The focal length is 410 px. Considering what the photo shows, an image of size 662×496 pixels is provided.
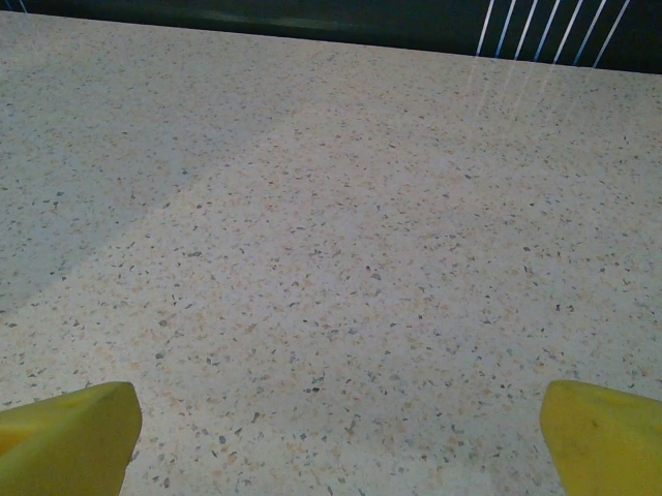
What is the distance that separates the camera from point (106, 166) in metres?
0.275

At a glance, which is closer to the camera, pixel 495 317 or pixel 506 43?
pixel 495 317

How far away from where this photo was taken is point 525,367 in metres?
0.188

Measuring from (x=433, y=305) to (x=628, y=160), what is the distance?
0.203 metres

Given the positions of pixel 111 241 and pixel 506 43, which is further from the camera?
pixel 506 43

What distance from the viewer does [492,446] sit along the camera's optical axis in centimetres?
16.5

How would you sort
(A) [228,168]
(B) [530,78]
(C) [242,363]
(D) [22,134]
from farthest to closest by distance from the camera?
(B) [530,78]
(D) [22,134]
(A) [228,168]
(C) [242,363]

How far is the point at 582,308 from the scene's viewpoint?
8.21 inches

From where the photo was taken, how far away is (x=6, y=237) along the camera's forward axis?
9.19 inches

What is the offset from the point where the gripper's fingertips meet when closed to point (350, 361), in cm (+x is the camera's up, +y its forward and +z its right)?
(-1.6, 9.6, 0.7)

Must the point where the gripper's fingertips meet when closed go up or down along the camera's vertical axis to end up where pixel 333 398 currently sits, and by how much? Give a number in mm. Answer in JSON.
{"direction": "down", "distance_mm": 30}

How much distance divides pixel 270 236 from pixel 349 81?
190 millimetres

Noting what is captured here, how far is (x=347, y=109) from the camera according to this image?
0.324m

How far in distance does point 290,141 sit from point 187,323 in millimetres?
157

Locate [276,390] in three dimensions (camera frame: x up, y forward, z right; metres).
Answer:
(-0.061, 0.179, -0.025)

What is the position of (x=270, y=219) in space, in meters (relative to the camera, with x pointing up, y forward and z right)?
(0.020, 0.246, -0.038)

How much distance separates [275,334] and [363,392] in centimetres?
5.0

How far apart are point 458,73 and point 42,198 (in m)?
0.343

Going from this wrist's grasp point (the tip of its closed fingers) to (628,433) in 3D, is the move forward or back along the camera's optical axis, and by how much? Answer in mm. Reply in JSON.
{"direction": "back", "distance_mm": 26}

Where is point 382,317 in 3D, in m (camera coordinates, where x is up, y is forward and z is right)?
(-0.033, 0.203, 0.025)

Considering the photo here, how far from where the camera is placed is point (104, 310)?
203mm

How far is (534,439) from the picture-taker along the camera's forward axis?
16.7 centimetres

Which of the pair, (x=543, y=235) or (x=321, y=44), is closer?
(x=543, y=235)

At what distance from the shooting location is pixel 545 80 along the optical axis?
1.185ft

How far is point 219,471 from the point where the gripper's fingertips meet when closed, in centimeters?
9.5

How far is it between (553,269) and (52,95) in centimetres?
39.8

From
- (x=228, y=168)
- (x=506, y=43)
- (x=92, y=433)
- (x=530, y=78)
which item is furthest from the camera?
(x=506, y=43)
